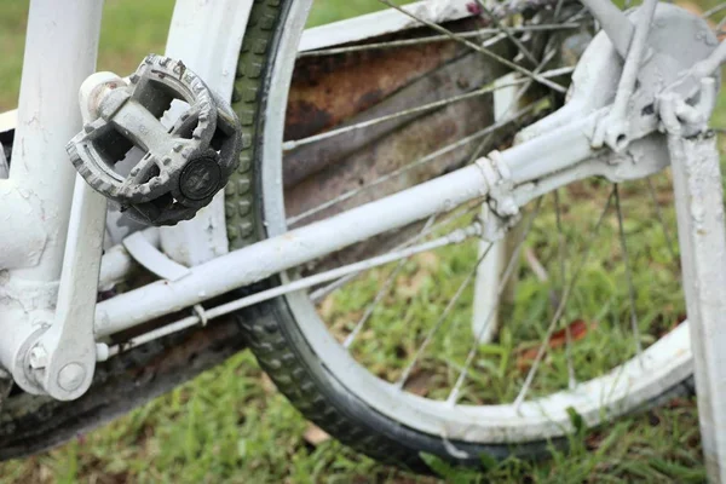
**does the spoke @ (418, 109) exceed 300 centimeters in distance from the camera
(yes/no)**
no

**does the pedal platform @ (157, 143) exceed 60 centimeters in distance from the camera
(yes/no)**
yes

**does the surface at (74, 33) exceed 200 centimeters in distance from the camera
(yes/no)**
no

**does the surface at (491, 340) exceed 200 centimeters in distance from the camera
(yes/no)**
no

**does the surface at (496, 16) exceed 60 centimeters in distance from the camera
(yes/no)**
yes

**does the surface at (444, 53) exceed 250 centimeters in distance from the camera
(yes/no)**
no

